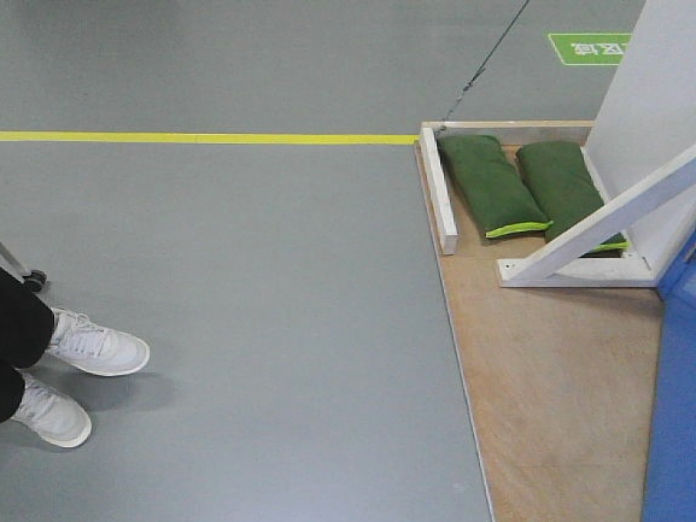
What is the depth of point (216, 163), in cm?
201.5
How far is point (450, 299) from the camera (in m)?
1.62
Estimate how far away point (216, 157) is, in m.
2.03
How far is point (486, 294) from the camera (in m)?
1.63
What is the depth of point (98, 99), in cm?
231.4
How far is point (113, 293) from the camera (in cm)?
167.6
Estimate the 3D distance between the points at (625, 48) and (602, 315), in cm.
77.6
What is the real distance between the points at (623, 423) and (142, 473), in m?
1.10
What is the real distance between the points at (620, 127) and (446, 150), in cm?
50.9
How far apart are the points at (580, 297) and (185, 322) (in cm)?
108.6
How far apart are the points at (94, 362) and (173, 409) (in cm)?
21.5
